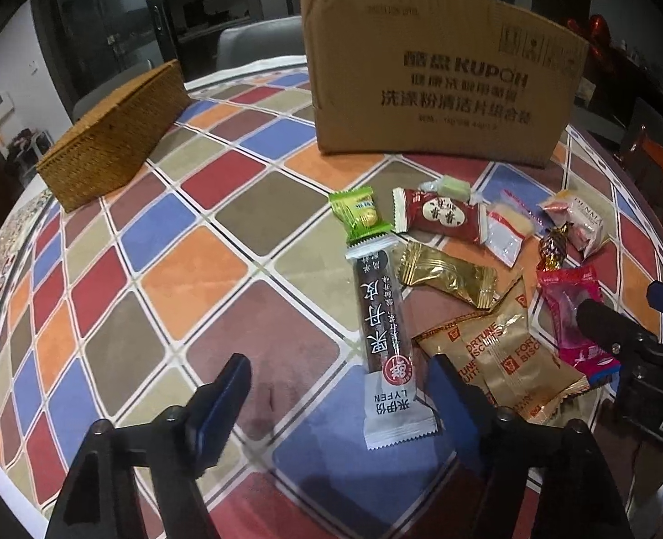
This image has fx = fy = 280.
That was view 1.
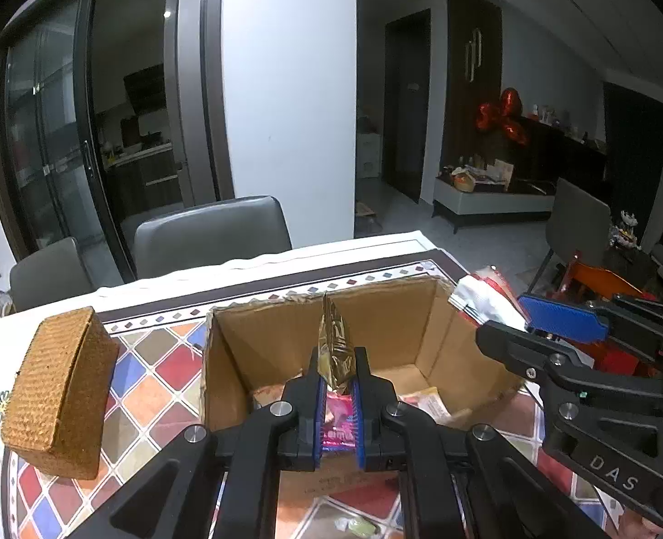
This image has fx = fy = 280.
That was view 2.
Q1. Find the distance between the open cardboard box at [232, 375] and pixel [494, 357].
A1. 23.7 cm

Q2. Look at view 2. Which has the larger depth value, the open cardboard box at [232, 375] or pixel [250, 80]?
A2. pixel [250, 80]

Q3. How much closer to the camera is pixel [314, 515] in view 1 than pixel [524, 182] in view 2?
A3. 228.9 cm

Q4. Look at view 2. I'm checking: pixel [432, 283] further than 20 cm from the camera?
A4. yes

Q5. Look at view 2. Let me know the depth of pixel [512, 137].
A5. 188.2 cm

